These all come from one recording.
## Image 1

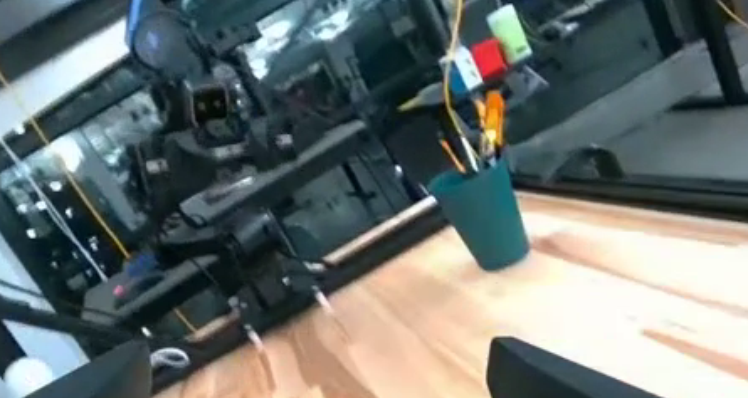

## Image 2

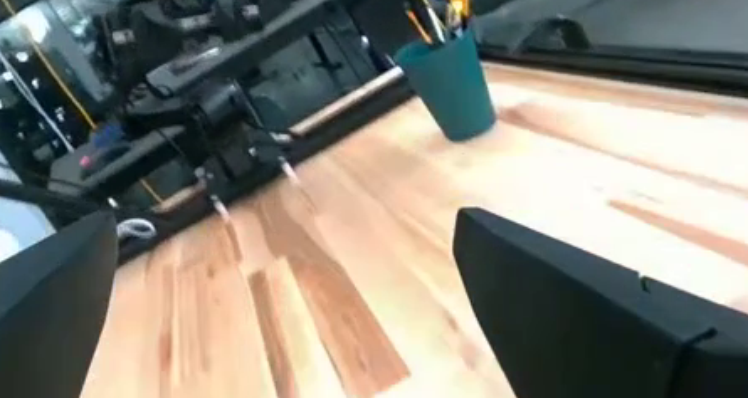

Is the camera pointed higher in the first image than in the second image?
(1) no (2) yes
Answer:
2
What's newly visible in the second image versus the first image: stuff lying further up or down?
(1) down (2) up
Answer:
1
